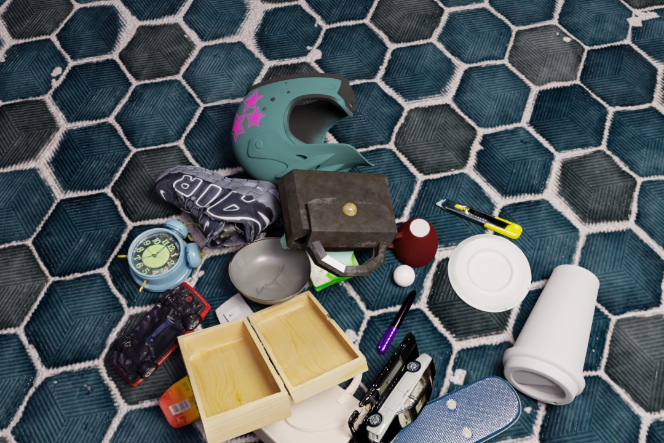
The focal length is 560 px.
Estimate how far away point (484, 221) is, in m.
1.096
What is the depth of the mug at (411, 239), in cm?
104.9
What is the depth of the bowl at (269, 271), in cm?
102.7
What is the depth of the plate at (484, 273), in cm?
106.1
